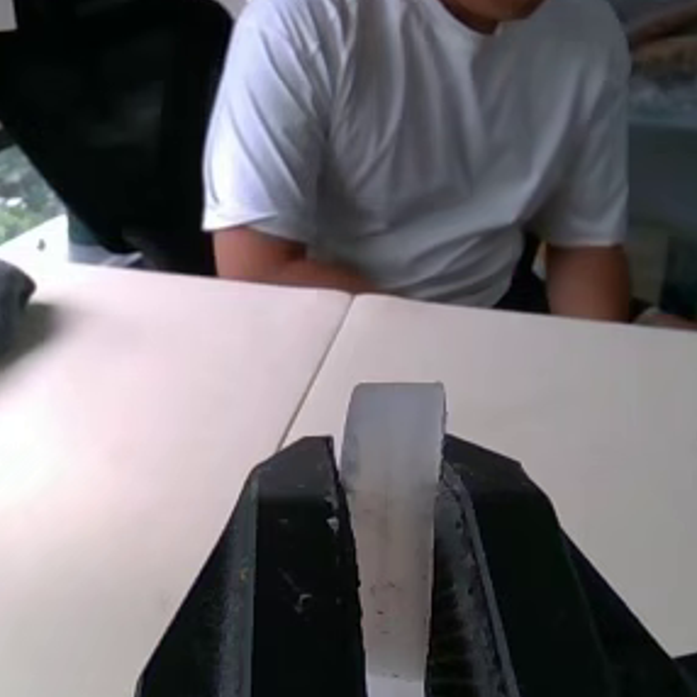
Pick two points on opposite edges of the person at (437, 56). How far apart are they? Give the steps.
Real size ≈ 43.3 cm
Opposite edges: (230, 48), (630, 64)
Size in the image = sqrt((630 - 230)^2 + (64 - 48)^2) = 400 px
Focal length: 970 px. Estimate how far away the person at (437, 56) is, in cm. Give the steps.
Depth = focal length * real size / size in the image = 970 * 43.3 / 400 = 105.0 cm
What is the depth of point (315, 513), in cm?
8.0
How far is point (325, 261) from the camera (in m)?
1.039
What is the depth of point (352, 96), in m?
0.953
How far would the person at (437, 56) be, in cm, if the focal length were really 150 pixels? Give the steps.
Depth = focal length * real size / size in the image = 150 * 43.3 / 400 = 16.2 cm
